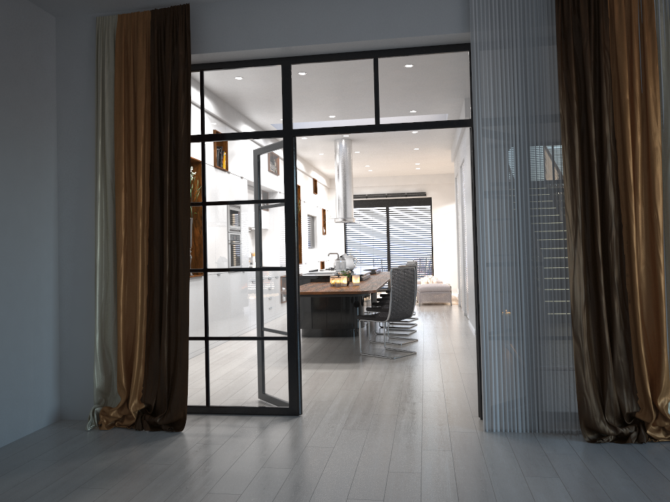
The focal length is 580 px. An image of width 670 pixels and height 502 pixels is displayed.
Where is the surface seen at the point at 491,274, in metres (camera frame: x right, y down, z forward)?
(1.05, 0.26, 3.89)

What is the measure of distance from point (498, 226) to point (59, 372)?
3.41m

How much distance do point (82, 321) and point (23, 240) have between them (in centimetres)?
74

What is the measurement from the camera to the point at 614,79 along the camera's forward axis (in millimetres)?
3776

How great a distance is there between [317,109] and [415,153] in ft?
28.7

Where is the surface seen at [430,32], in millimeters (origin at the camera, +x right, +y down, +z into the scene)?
(660, -1413, 4024)

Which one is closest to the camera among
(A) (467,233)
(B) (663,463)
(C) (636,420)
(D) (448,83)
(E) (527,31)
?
(B) (663,463)

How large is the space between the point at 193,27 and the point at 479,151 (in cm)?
228

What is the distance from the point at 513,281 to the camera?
3.87 m

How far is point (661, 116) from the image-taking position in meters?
3.73

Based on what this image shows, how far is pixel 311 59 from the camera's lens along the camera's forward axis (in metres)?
4.36

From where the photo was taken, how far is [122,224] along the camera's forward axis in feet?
13.8

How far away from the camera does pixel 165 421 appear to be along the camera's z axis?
4025 millimetres

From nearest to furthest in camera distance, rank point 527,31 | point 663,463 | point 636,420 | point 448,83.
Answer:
1. point 663,463
2. point 636,420
3. point 527,31
4. point 448,83

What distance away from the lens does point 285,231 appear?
4.36 metres

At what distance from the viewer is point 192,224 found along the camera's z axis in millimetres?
4491

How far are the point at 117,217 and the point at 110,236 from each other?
0.16 metres

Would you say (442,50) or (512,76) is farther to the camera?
(442,50)

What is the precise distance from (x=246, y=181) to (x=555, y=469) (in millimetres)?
2830

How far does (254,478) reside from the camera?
3.14 metres

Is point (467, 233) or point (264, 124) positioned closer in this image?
point (264, 124)

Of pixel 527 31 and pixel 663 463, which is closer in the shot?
pixel 663 463

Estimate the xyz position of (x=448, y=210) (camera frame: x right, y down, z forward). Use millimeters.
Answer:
(3235, -733, 16529)
